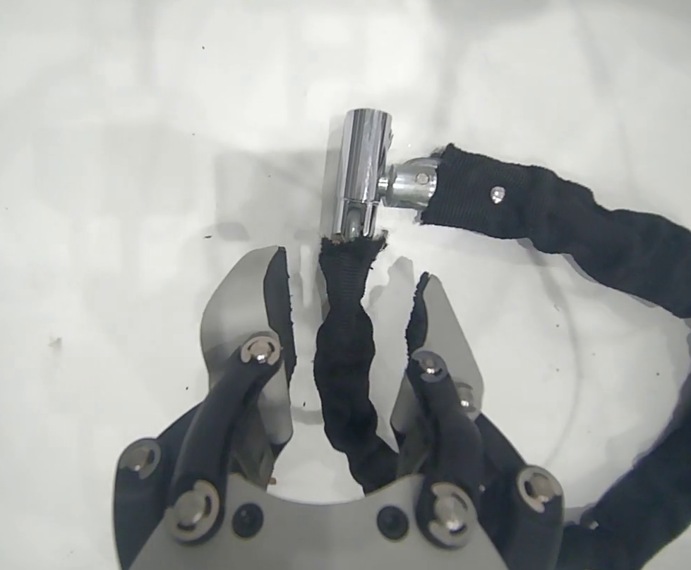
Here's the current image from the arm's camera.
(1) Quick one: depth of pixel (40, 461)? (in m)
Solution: I'd say 0.184 m.
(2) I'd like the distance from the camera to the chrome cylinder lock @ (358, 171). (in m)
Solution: Close to 0.133 m.
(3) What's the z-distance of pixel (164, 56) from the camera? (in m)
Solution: 0.139 m.
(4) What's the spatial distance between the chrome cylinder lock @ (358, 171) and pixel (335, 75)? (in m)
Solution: Somewhere around 0.045 m.
